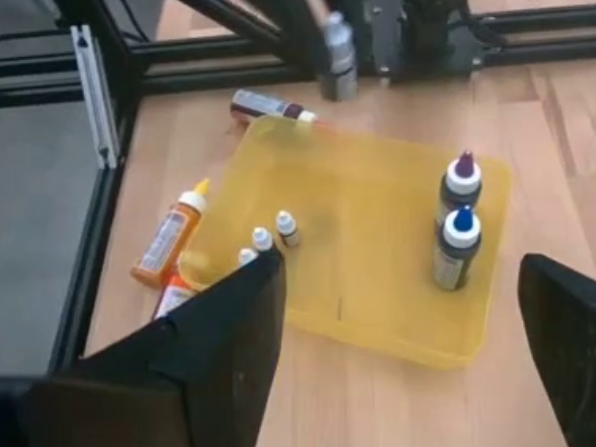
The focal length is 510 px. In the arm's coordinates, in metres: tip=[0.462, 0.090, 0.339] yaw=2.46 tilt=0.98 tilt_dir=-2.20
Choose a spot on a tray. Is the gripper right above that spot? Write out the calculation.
Tray: at (375, 191)
Where the gripper would land: below the image
Offset right in the image ≈ -0.021 m
Offset up in the image ≈ 0.267 m
Image right, in the arm's axes = (cos(yaw), sin(yaw)) = (cos(2.46), sin(2.46)) = (-0.777, 0.630)
Image up, in the arm's axes = (-sin(yaw), cos(yaw)) = (-0.630, -0.777)
Move = offset right · image right + offset up · image up = -0.021 · (-0.777, 0.630) + 0.267 · (-0.630, -0.777) = (-0.152, -0.221) m
Goal = tip + move = (0.462, 0.090) + (-0.152, -0.221) = (0.310, -0.131) m
Distance to move = √((-0.152)² + (-0.221)²) = 0.268 m
Lined up (within 0.02 m)? 0.268 ≥ 0.02, so no
